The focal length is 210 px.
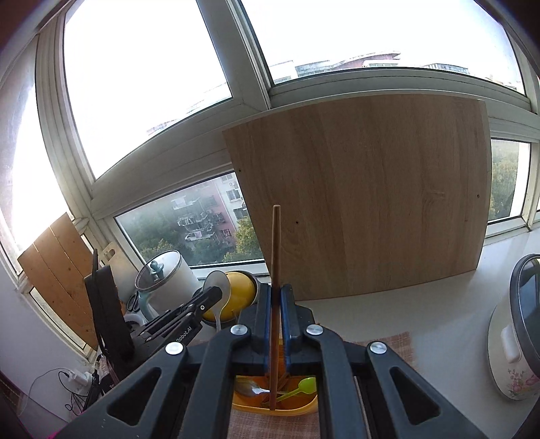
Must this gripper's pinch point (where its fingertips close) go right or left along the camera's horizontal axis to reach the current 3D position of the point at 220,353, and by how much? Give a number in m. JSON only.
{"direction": "left", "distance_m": 0.020}

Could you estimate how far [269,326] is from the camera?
83 mm

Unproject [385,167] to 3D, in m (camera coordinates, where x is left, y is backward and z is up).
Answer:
(-0.197, -0.309, 0.116)

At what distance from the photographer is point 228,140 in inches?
13.62

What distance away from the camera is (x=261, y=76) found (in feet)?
1.01

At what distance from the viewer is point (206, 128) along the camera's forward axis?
1.192 feet

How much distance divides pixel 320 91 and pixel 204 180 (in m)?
0.34

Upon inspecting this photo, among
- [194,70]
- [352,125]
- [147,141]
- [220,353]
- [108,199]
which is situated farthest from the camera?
[108,199]

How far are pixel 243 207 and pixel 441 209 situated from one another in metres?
0.48

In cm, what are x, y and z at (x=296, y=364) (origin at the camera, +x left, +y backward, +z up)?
(-0.9, -6.6, -4.8)

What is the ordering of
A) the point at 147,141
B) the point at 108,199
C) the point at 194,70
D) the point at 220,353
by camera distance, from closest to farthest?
the point at 220,353 < the point at 194,70 < the point at 147,141 < the point at 108,199

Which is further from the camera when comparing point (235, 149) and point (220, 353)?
point (235, 149)

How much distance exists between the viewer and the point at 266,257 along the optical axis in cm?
45.0

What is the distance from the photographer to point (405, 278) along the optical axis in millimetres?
401

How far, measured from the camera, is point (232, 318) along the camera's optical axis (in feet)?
1.36

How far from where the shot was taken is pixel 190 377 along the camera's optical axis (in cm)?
6.2

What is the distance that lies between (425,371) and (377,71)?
58.1 cm

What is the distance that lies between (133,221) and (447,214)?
0.93 metres

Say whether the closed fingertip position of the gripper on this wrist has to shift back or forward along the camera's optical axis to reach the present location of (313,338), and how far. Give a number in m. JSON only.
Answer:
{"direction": "back", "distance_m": 0.056}

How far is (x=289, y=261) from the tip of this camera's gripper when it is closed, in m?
0.32

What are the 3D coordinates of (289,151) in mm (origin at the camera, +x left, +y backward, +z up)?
(-30, -335, 141)

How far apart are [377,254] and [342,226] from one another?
3.99 inches

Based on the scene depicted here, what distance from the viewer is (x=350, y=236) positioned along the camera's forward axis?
1.267 ft

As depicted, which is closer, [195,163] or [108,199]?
[195,163]

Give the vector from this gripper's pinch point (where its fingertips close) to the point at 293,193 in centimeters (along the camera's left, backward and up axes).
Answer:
(-3.7, -24.1, 11.0)

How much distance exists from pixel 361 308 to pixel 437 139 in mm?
387

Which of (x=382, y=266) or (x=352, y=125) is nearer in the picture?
(x=352, y=125)
